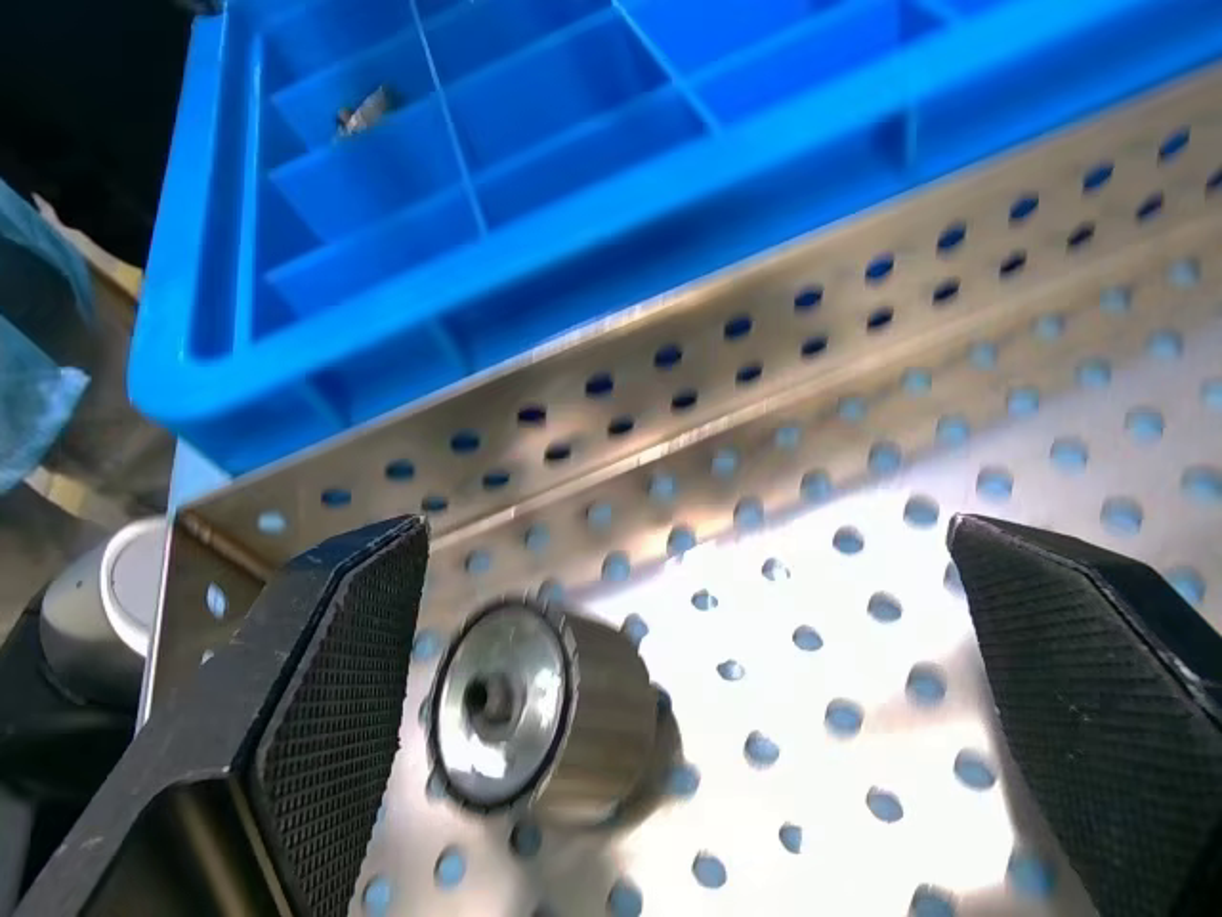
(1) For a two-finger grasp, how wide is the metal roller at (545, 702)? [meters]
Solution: roughly 0.036 meters
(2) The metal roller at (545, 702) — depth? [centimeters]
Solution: 11.0 centimeters, roughly.
